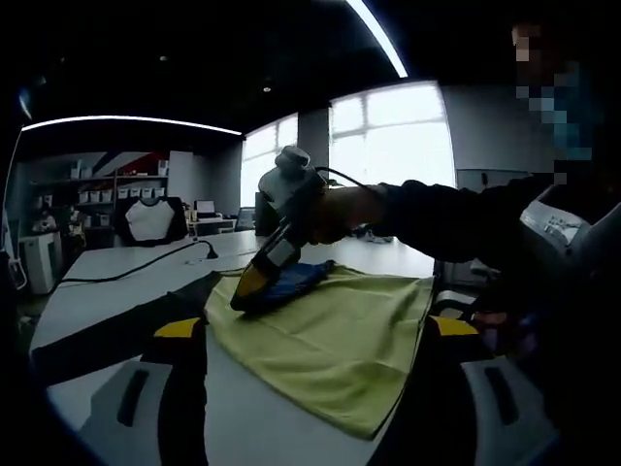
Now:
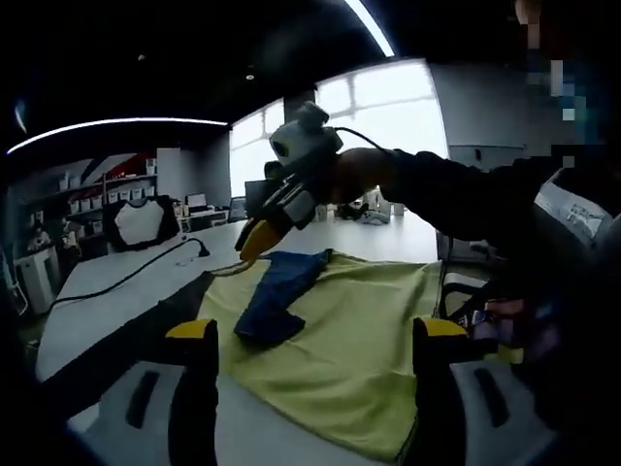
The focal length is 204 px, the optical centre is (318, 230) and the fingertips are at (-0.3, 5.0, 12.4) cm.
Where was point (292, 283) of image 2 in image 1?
[294, 287]
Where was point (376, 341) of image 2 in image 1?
[365, 337]
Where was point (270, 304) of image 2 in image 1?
[272, 301]
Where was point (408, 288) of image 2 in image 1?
[400, 298]
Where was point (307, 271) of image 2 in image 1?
[308, 278]
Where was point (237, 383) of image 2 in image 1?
[236, 362]
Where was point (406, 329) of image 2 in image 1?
[394, 330]
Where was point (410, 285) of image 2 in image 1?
[402, 295]
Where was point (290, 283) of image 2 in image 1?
[292, 287]
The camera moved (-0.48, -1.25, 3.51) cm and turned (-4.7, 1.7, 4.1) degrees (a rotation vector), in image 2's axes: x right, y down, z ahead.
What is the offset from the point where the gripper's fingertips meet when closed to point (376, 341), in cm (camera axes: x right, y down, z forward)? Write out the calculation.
Match in image 1: (365, 337)
Lens distortion: too large to triangulate
Depth ≈ 18.0 cm
Right of the camera ≈ 6.0 cm
Down from the camera ≈ 11.3 cm
Offset = (right, down, depth) - fingertips = (6.0, 11.3, 18.0) - (-0.3, 5.0, 12.4) = (6.3, 6.3, 5.6) cm
If I closed now, would that point be between the fingertips? no
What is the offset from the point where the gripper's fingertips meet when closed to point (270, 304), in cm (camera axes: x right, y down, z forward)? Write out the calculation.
Match in image 1: (272, 301)
Lens distortion: small
Without the rotation = (272, 301) rotated by (4.7, -1.7, -4.1) degrees = (271, 286)
Disparity in y = 286 - 304 = -18 px
Pixels from centre = 286 - 230 = 56 px
Depth = (focal length * move down - pixels from centre * move ahead) / disparity = (204 * (-1.25) - 56 * 3.51) / (-18) = (-255 - 196.56) / (-18) = -451.56 / (-18) = 25.1 cm
Right of the camera ≈ -6.3 cm
Down from the camera ≈ 9.7 cm
Offset = (right, down, depth) - fingertips = (-6.3, 9.7, 25.1) - (-0.3, 5.0, 12.4) = (-6.0, 4.7, 12.7) cm
If I closed now, would that point be between the fingertips? no
